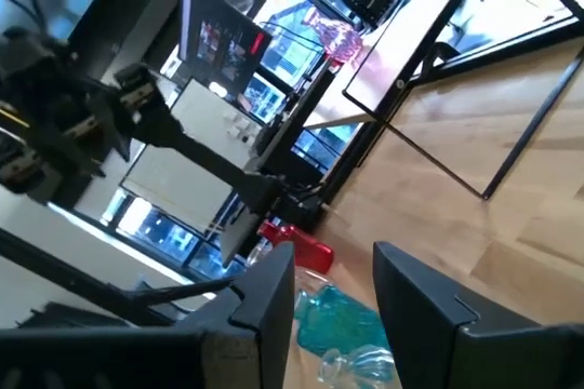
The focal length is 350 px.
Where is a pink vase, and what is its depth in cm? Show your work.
Position in the image: (340, 38)
Edge pixels: (321, 42), (344, 22)
Size in pixels = √((344 − 321)² + (42 − 22)²) = 30 px
Real size ≈ 5.2 cm
Distance from the camera = focal length × real size / size in pixels = 350 × 5.2 / 30 = 60.7 cm
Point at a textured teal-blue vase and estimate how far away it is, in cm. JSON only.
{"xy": [340, 324], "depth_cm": 31.8}
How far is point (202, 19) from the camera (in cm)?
124.9
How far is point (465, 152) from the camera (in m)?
0.431
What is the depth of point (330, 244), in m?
0.632
